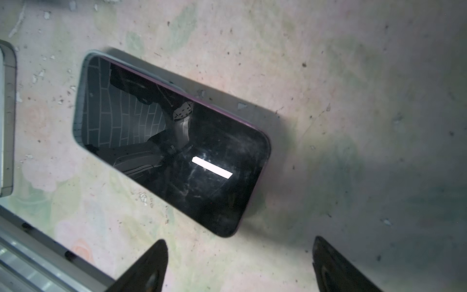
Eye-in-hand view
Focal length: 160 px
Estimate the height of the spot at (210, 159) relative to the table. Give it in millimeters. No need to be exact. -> 16 millimetres
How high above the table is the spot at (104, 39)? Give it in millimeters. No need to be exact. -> 0 millimetres
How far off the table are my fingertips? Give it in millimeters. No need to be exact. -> 28 millimetres
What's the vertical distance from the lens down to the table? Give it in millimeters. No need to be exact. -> 113 millimetres
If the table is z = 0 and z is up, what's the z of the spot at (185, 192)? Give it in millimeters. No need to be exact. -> 15 millimetres
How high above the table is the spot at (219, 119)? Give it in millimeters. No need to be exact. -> 18 millimetres
